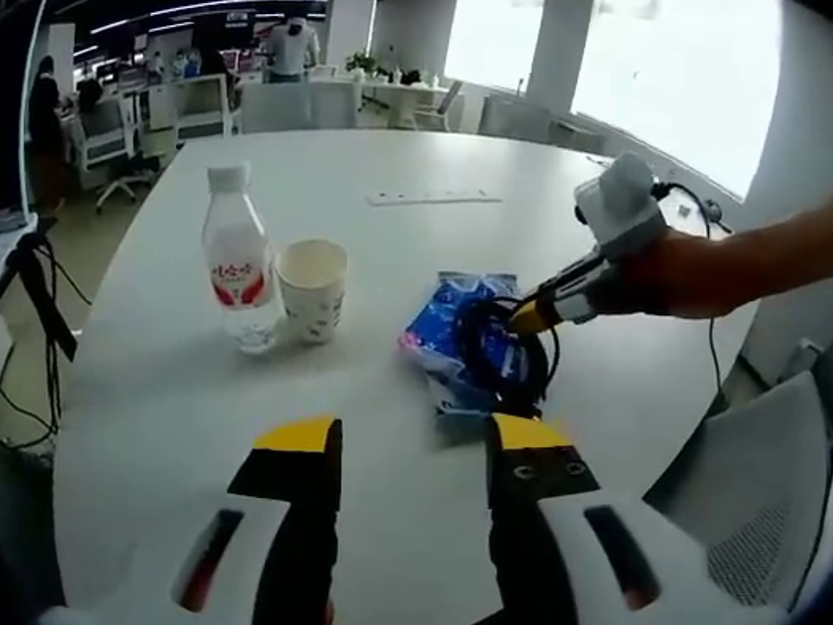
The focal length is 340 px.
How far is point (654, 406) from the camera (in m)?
0.286
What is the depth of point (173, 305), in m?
0.309
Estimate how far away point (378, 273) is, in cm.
41.7
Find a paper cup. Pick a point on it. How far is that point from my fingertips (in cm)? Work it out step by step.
Where the fingertips would meet: pixel (407, 403), depth ≈ 12.4 cm
Paper cup: pixel (311, 268), depth ≈ 29.9 cm
Forward = object depth - fingertip depth = 29.9 - 12.4 = 17.5 cm
Right of the fingertips ≈ -9.2 cm
Down from the fingertips ≈ -5.6 cm
Straight-line distance = √(forward² + right² + down²) = √(17.5² + (-9.2)² + (-5.6)²) = 20.5 cm
